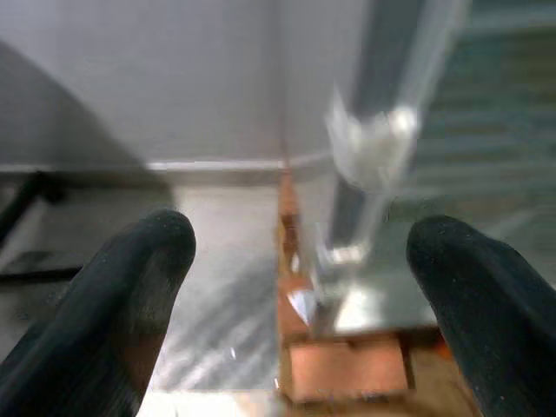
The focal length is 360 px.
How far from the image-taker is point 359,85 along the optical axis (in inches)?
5.31

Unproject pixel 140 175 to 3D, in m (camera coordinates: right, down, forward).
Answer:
(-0.361, -0.081, 0.904)

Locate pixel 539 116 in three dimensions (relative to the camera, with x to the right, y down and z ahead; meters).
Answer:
(0.257, -0.090, 0.350)

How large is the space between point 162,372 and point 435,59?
0.78 meters

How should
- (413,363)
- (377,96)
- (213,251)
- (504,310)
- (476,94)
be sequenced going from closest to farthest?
(504,310), (377,96), (476,94), (413,363), (213,251)

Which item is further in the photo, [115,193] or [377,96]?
[115,193]

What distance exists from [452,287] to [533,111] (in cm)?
36.7

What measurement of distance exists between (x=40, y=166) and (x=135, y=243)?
101.9cm

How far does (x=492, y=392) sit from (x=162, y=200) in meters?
0.92

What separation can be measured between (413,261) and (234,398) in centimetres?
70.6

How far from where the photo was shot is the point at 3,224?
2.724ft

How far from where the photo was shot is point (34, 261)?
0.86 metres

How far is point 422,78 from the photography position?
0.424ft

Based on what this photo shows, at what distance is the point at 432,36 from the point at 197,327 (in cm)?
76.1

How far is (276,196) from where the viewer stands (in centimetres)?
90.4

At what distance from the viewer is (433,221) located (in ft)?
0.30

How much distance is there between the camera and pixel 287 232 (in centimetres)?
71.9

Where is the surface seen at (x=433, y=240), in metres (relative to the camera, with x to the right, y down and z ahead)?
(0.038, 0.008, 0.088)

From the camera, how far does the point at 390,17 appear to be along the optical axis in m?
0.11

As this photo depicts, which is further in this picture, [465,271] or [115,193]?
[115,193]

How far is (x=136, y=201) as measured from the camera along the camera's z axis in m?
0.92

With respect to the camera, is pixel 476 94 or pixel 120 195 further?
pixel 120 195

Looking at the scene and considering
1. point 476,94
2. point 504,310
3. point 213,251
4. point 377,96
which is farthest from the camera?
point 213,251
